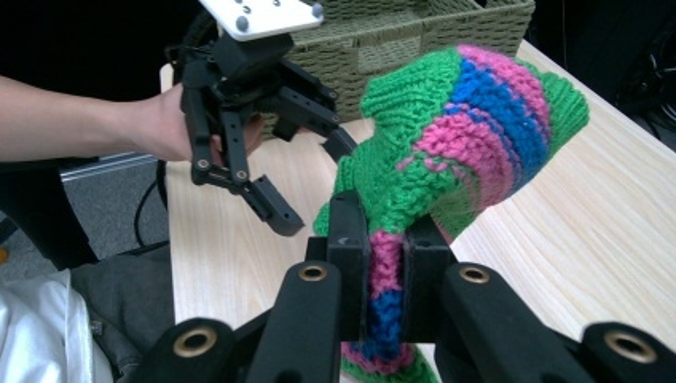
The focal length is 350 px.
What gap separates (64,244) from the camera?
524 mm

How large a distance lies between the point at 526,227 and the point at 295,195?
250 millimetres

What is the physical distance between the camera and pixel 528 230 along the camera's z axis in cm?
35.8

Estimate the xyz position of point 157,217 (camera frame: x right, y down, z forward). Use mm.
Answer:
(-651, 96, 1245)

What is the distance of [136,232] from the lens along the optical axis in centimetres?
117.9

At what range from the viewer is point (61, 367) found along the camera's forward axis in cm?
33.5

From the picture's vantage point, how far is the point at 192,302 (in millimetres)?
321

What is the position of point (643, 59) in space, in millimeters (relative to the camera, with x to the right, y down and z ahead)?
(1028, -442, 1159)

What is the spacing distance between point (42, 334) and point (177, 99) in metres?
0.296

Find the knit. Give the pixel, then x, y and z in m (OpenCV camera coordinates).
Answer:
(463, 136), at (0.030, -0.013, 0.082)

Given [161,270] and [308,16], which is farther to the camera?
[161,270]

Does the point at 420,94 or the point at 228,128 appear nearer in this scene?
the point at 420,94

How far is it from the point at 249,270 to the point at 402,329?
28.1 centimetres

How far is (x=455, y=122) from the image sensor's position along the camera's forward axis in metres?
0.082

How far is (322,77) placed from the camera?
410 millimetres

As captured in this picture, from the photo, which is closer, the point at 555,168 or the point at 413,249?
the point at 413,249

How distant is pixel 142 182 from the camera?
4.453 ft

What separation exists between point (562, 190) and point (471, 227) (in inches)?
4.78
